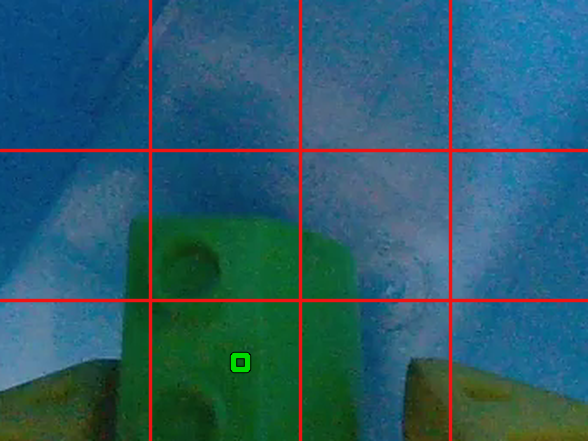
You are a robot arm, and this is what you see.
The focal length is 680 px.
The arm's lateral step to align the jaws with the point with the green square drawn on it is 0.3 cm left.
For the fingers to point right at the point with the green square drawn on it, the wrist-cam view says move up.
